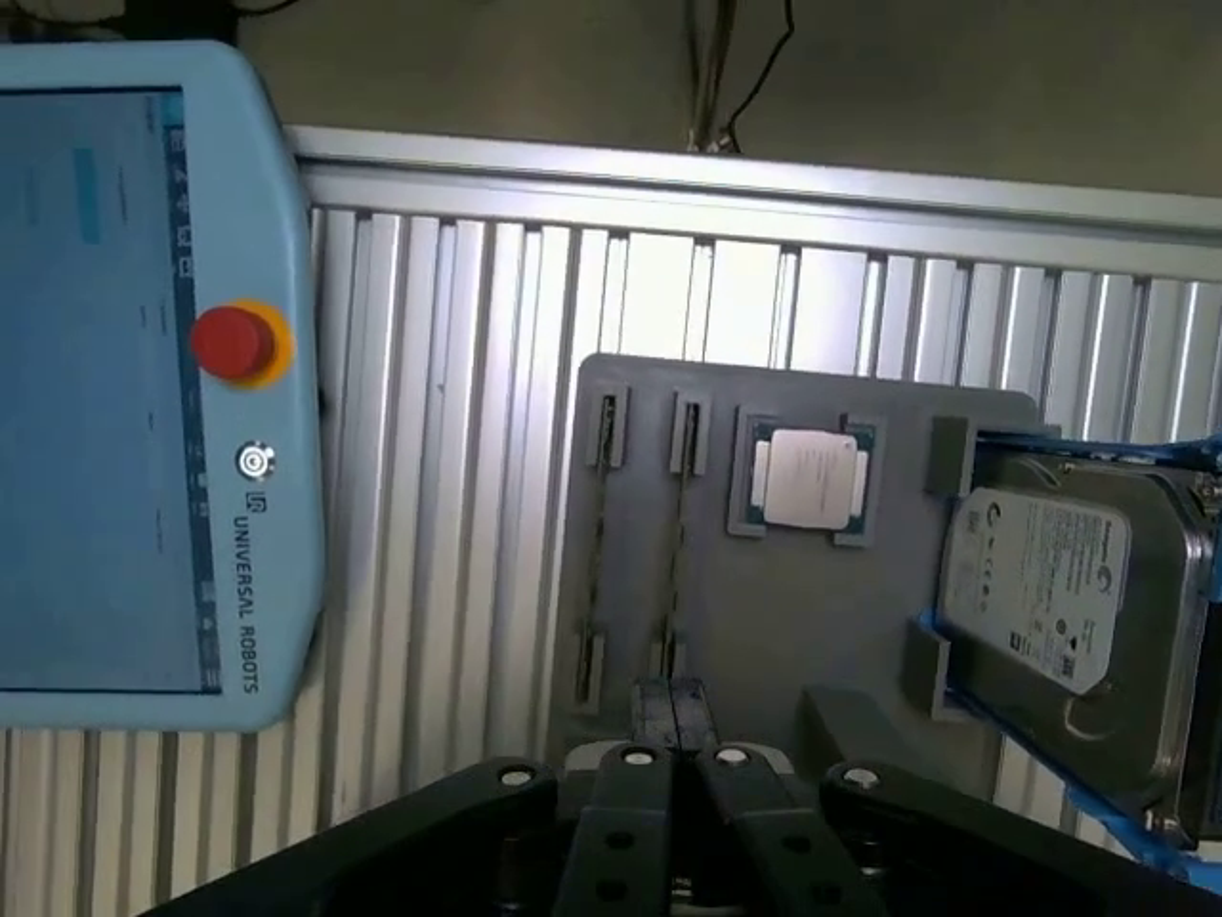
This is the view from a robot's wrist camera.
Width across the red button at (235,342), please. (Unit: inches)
Approx. 1.2 inches

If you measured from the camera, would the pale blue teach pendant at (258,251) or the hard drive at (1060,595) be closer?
The hard drive

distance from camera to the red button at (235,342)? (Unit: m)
Approx. 0.296 meters

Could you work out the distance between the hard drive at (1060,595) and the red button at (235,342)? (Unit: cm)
Approx. 31.6 centimeters

